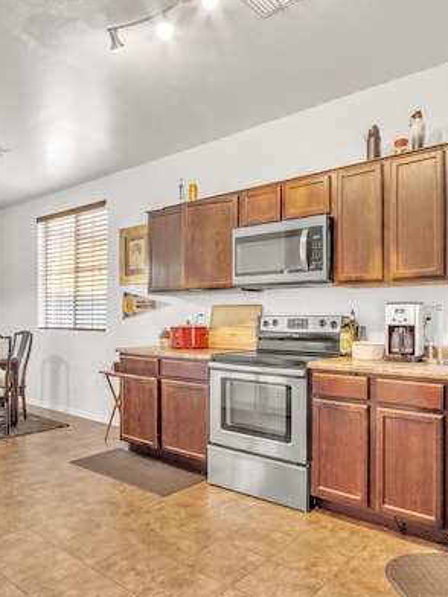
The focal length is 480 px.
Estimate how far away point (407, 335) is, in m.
2.893
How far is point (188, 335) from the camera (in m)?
4.121
